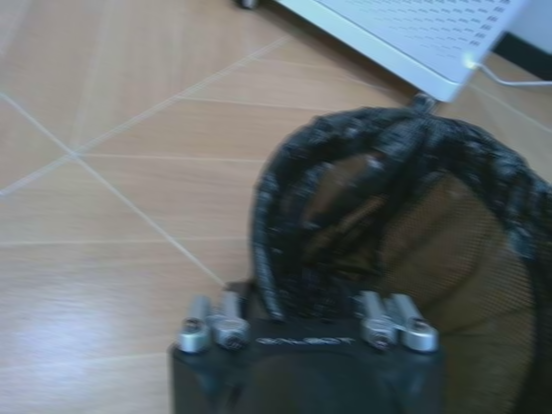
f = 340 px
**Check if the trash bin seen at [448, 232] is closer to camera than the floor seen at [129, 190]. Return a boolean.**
true

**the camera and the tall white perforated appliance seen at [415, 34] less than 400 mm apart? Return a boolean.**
false

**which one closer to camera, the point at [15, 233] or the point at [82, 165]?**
point at [15, 233]

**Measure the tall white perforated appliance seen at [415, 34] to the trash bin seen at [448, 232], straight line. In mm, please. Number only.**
497

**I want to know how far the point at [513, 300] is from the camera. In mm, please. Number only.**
250

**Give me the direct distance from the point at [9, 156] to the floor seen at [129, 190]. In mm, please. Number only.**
169

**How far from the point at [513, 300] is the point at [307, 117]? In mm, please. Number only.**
477

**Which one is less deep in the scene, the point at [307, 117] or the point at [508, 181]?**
point at [508, 181]

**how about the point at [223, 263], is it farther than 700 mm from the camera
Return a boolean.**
false

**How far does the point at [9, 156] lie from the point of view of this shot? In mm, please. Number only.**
464

